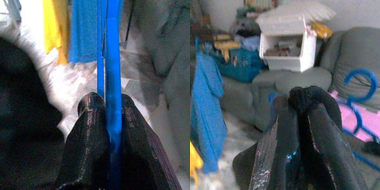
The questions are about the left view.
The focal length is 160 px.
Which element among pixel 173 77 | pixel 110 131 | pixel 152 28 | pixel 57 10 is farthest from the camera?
pixel 152 28

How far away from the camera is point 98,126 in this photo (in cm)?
6.3

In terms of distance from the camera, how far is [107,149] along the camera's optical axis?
0.197 ft

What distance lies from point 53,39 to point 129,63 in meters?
0.585

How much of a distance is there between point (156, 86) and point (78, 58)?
21.91 inches

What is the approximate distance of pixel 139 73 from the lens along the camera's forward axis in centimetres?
107.6

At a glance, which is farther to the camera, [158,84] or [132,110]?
[158,84]

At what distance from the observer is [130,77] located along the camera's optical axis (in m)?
1.052

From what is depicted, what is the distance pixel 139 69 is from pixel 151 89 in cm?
18.1

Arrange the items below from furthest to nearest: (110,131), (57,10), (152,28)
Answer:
(152,28), (57,10), (110,131)

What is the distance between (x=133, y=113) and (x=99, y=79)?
71 mm

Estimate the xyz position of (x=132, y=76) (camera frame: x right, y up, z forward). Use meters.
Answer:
(0.250, 0.121, 1.058)

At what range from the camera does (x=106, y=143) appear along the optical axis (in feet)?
0.197

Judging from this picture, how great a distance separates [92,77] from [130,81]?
249mm

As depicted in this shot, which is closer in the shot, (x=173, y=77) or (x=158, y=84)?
(x=173, y=77)

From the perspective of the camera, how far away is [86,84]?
1001 millimetres

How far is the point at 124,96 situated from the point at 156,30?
990 mm

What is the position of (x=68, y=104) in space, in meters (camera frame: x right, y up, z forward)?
(-0.153, -0.054, 0.911)

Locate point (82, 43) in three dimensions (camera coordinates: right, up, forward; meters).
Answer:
(-0.055, 0.232, 0.718)

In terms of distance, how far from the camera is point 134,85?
1.014m

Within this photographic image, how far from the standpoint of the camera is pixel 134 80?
1.036 meters

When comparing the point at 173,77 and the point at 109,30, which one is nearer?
the point at 109,30

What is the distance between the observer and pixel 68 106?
904 mm
